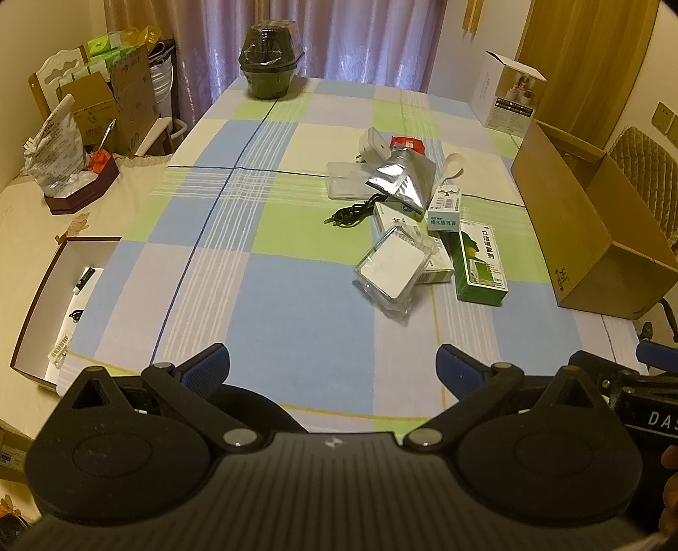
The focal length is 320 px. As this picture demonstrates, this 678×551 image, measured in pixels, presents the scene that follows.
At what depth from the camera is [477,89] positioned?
27.12 inches

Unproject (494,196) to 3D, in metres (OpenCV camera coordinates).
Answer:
(0.282, -0.133, 0.500)

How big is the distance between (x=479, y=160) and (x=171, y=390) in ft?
2.143

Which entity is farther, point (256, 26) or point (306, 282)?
point (256, 26)

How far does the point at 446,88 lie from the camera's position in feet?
3.929

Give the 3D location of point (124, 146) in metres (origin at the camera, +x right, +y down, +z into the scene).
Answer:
(-0.809, -0.483, 0.960)

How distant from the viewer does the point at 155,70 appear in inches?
43.04

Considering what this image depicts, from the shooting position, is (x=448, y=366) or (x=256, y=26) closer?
(x=448, y=366)

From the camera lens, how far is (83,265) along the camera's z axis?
618 millimetres

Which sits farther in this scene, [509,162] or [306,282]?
[509,162]

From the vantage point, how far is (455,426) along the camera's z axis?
0.064 metres

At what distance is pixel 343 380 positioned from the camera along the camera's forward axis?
11.37 inches

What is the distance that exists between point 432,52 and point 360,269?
155.2 centimetres

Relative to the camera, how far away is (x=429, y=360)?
1.011ft

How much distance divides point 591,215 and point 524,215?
18.0cm

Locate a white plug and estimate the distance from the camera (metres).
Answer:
(373, 144), 0.454 metres

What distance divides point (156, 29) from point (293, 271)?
5.408 feet

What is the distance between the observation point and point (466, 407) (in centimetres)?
7.1
